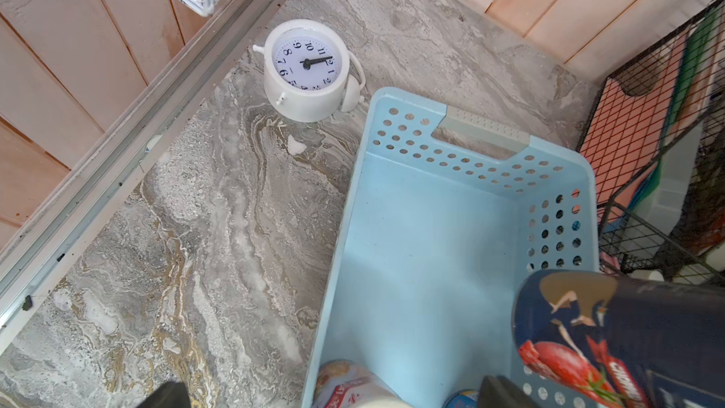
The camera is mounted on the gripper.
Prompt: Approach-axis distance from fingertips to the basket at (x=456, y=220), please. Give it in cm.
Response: 22.6 cm forward.

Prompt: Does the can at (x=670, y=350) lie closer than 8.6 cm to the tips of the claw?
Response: Nope.

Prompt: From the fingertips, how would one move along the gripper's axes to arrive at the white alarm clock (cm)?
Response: To get to the white alarm clock: 2.4 cm left, 5.7 cm up and 26.5 cm forward.

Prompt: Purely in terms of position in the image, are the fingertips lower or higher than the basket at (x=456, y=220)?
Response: The fingertips are lower in the image.

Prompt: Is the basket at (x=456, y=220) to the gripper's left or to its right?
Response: Right, I think.

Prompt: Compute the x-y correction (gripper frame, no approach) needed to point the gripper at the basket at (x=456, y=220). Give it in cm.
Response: In the gripper's own frame, pointing the fingers straight at the basket at (x=456, y=220) calls for a shift of 13.0 cm right and 6.5 cm down.

